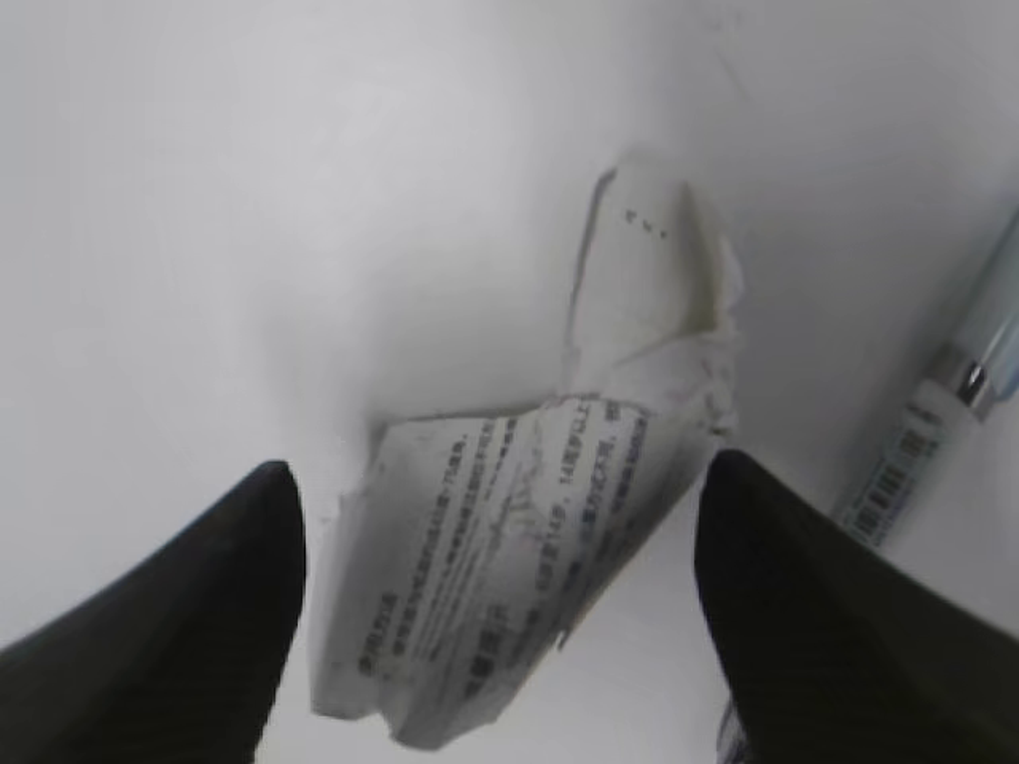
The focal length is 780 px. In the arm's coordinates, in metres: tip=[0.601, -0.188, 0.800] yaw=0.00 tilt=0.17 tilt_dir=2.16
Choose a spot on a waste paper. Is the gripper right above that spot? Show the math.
Waste paper: at (534, 534)
Where the gripper would land: (505, 516)
Error right in the picture: about 0.005 m
Error up in the picture: about 0.005 m, after correcting for the viewing angle (in raw pixels, the point is below the landing spot)
Picture right, in the arm's axes = (cos(yaw), sin(yaw)) = (cos(0.00), sin(0.00)) = (1.000, 0.000)
Picture up, in the arm's axes = (-sin(yaw), cos(yaw)) = (0.000, 1.000)
Move = error right * picture right + error up * picture up = 0.005 * (1.000, 0.000) + 0.005 * (0.000, 1.000) = (0.005, 0.005) m
New position = tip + move = (0.601, -0.188) + (0.005, 0.005) = (0.606, -0.183) m
Distance to move = sqrt(0.005^2 + 0.005^2) = 0.007 m
Lined up (within 0.02 m)? 0.007 < 0.02, so yes
